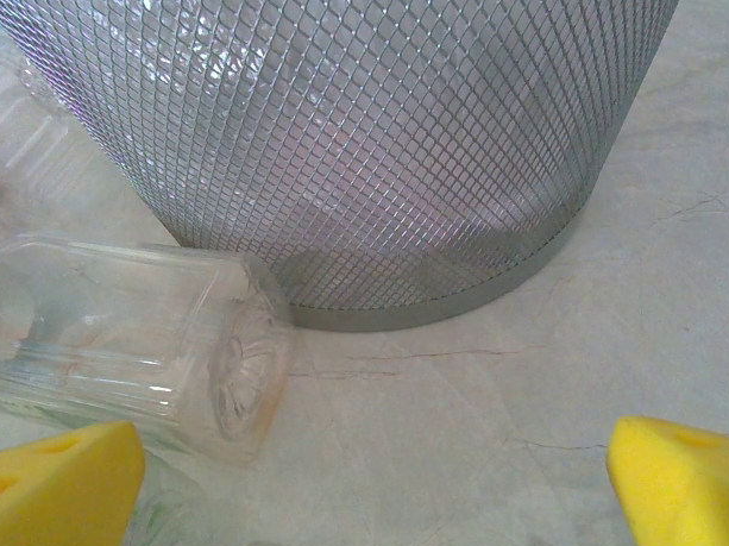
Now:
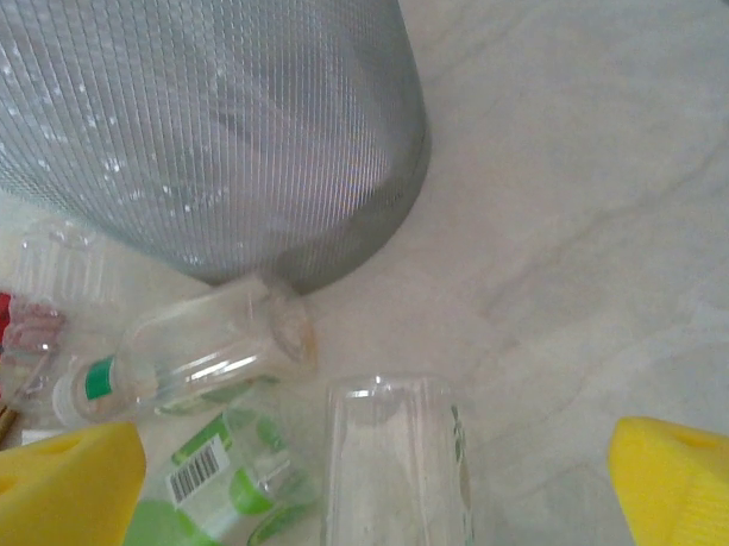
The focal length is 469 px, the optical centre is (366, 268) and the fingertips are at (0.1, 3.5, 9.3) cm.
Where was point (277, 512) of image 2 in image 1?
out of view
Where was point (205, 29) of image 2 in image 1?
out of view
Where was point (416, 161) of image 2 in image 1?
[559, 229]
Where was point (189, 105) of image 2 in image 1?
out of view
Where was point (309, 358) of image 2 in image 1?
[253, 434]
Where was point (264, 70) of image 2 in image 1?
out of view
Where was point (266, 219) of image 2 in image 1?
[305, 183]
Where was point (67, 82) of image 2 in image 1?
out of view
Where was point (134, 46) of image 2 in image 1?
out of view
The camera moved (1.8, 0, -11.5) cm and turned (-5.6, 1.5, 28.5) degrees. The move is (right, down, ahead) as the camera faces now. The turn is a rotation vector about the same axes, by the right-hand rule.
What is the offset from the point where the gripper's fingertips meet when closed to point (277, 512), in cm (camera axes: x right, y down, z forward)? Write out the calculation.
Same point in image 1: out of view, so can't triangulate
Depth ≈ 21.6 cm
Right of the camera ≈ -4.1 cm
Down from the camera ≈ 11.4 cm
Offset = (right, down, depth) − fingertips = (-4.1, 11.4, 21.6) − (0.1, 3.5, 9.3) = (-4.2, 7.9, 12.3) cm
Is that point where the fingertips would close? no
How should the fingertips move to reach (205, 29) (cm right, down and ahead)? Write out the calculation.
Same point in image 1: out of view, so can't triangulate
Depth ≈ 15.3 cm
Right of the camera = (x − centre x) × depth / focal length = (205 − 366) × 15.3 / 469 = -5.3 cm
Down from the camera = (y − centre y) × depth / focal length = (29 − 268) × 15.3 / 469 = -7.8 cm
Offset = (right, down, depth) − fingertips = (-5.3, -7.8, 15.3) − (0.1, 3.5, 9.3) = (-5.4, -11.3, 6.0) cm
Is that point where the fingertips would close? no
